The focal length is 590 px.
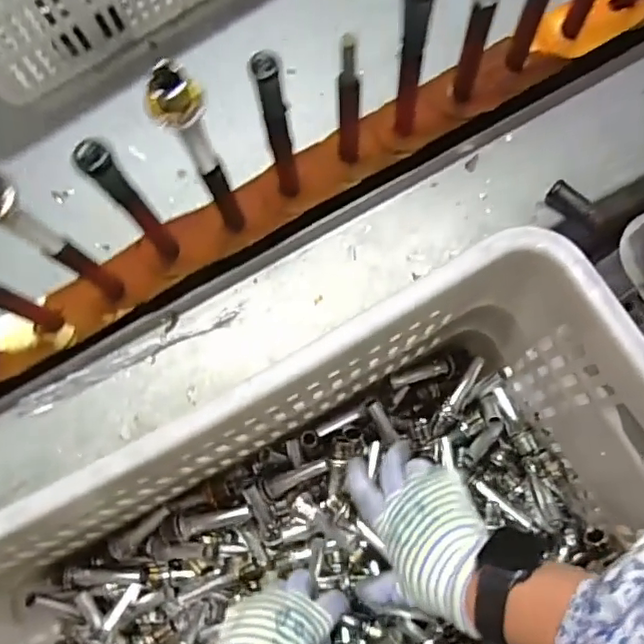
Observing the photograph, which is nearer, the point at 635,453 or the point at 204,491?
the point at 635,453

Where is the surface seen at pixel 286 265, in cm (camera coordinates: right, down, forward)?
(-2.7, -4.2, 48.9)

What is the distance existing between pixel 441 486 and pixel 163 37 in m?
0.46

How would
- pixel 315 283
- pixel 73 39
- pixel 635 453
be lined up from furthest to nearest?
pixel 73 39
pixel 315 283
pixel 635 453

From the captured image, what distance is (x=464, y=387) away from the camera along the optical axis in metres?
0.56

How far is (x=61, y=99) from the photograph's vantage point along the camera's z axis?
1.896 ft

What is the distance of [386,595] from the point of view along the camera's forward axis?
0.47 m

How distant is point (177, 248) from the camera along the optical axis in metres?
0.47

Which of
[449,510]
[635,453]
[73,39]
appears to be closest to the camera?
[635,453]

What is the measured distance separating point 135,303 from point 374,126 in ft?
0.78

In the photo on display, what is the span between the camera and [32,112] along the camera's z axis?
1.895 feet

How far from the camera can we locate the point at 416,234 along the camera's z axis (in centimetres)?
48.2

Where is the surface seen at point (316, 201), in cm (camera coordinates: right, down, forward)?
(-0.3, -9.1, 48.4)

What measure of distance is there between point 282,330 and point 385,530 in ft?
0.60

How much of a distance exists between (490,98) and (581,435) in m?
0.28

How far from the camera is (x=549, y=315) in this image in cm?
41.7

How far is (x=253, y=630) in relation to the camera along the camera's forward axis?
42.9cm

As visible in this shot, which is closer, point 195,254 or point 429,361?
point 195,254

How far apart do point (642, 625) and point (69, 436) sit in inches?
16.11

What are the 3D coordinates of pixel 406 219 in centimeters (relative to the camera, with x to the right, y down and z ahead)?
(6.9, -7.8, 48.6)

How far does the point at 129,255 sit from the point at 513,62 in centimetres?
33.9

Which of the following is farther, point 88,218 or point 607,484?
point 88,218

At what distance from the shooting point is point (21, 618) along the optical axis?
51.4cm
